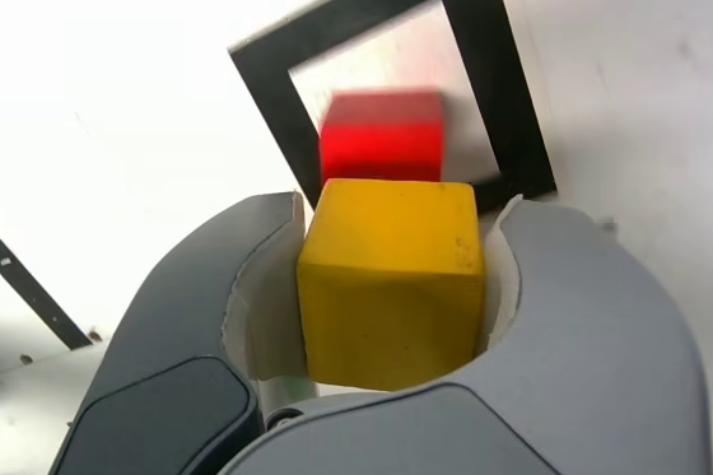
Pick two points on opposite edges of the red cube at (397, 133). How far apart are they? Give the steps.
True size ≈ 4.0 cm
Endpoints: (318, 134), (444, 133)
Apparent size = √((444 − 318)² + (134 − 133)²) = 126 px
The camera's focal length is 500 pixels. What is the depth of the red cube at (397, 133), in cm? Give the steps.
Depth = focal length × true size ÷ apparent size = 500 × 4.0 ÷ 126 = 15.9 cm
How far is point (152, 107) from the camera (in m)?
0.213
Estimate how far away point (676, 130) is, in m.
0.180
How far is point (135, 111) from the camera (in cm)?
21.5
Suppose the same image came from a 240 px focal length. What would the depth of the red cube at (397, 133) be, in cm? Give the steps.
Depth = focal length × true size ÷ apparent size = 240 × 4.0 ÷ 126 = 7.6 cm
